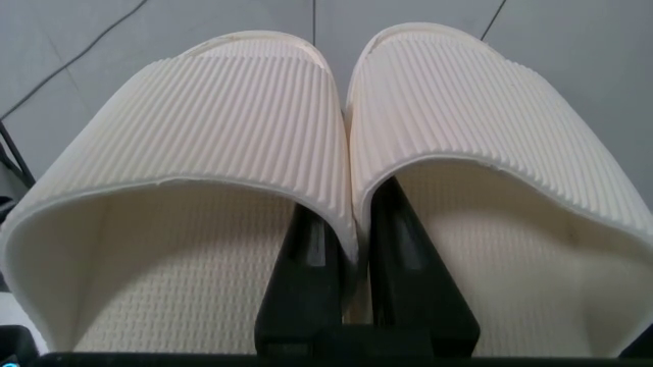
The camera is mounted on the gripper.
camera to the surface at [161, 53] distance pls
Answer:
Roughly 83.3 cm.
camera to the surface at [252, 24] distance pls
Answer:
Roughly 87.2 cm.
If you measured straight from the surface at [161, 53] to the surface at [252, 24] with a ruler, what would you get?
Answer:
I get 24.1 cm.
